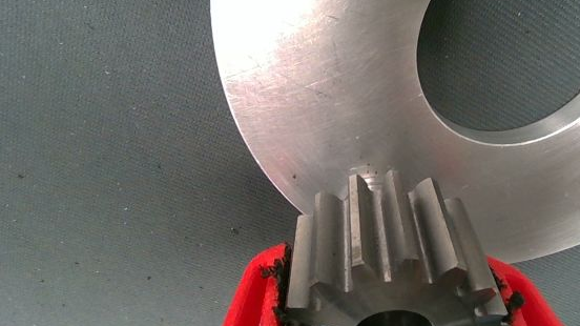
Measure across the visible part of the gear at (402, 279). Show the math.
Physical size ≈ 3.7 cm
Edge pixels: (288, 298), (488, 265)
Size in the image = √((488 − 288)² + (298 − 265)²) = 203 px
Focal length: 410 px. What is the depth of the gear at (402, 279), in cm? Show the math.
Distance = focal length × physical size ÷ size in the image = 410 × 3.7 ÷ 203 = 7.5 cm
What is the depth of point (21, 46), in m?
0.090
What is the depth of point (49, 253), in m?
0.121
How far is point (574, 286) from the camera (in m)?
0.145
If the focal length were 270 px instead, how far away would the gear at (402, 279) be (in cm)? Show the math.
Distance = focal length × physical size ÷ size in the image = 270 × 3.7 ÷ 203 = 4.9 cm
